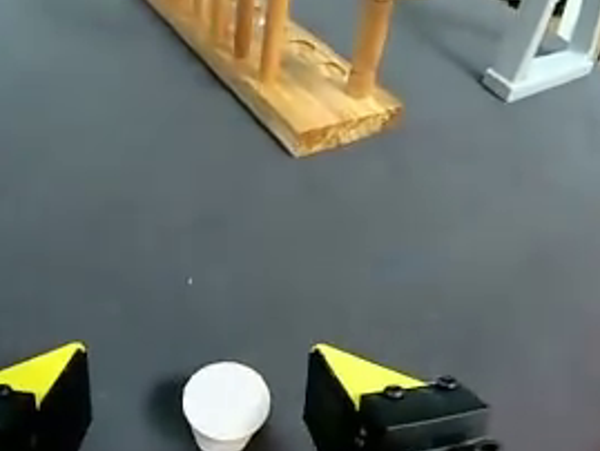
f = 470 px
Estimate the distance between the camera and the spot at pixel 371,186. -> 21.2 centimeters
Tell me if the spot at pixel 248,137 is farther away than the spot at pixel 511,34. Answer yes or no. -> no
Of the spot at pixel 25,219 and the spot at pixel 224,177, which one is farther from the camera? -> the spot at pixel 224,177
